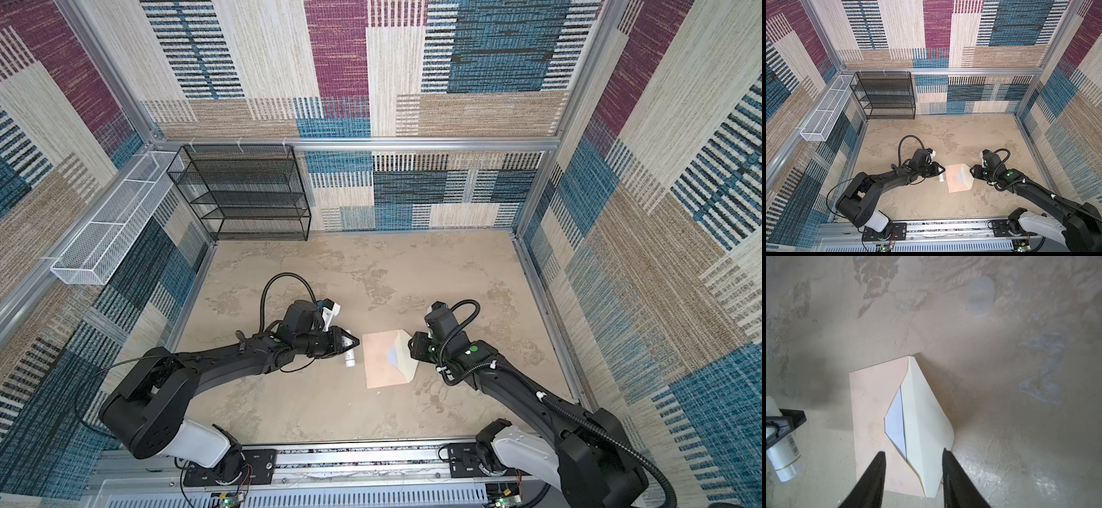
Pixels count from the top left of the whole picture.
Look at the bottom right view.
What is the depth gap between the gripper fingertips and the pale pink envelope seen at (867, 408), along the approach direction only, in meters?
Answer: 0.111 m.
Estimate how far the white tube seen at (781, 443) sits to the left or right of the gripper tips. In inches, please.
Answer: 5.8 in to the left.
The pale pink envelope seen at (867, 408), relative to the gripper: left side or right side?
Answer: Left.
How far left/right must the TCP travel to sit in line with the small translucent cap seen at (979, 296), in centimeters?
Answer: 7.1 cm to the right.
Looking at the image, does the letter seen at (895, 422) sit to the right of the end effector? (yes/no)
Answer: No.
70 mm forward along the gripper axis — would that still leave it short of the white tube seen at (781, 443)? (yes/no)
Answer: No.
